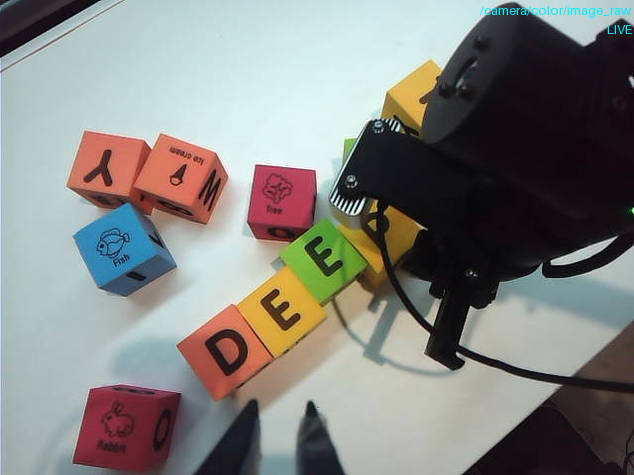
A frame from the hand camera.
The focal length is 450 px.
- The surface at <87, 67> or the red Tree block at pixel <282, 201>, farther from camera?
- the surface at <87, 67>
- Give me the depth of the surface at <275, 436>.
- about 363 mm
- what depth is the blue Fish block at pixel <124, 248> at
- about 349 mm
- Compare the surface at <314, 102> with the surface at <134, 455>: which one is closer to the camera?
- the surface at <134, 455>
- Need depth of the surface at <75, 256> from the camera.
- about 399 mm
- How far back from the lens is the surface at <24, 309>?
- about 387 mm
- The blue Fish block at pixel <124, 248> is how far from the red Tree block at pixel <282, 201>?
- about 128 mm
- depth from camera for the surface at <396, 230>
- about 355 mm
